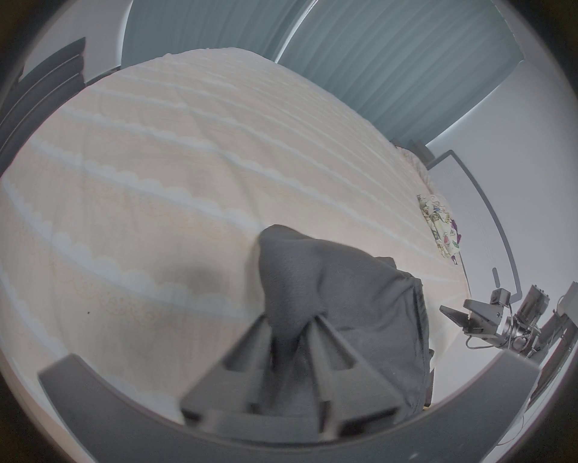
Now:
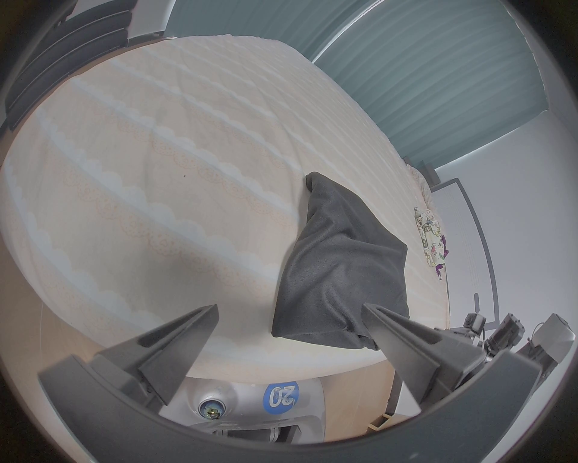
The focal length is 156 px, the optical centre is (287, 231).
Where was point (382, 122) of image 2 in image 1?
[362, 108]
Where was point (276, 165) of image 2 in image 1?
[213, 235]
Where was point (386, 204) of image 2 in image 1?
[390, 211]
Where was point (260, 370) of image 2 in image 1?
out of view
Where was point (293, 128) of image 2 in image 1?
[244, 153]
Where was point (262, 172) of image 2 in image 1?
[191, 261]
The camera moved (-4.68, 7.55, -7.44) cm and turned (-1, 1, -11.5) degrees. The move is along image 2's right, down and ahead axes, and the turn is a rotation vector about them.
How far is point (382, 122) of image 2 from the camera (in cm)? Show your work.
In image 1: (362, 108)
Lens distortion: too large to triangulate
Depth by eye ≈ 120.0 cm
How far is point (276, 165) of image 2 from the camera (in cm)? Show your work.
In image 1: (213, 235)
Lens distortion: small
Corrected for the turn = (213, 235) rotated by (1, -1, 11.5) degrees = (211, 217)
Parallax in x = 211 - 276 = -65 px
Pixels from centre = 211 - 287 = -76 px
Depth = (focal length × move right - pixels from centre × move ahead) / parallax = (156 × (-4.68) - (-76) × (-7.44)) / (-65) = (-730.08 - 565.44) / (-65) = -1295.52 / (-65) = 19.9 cm
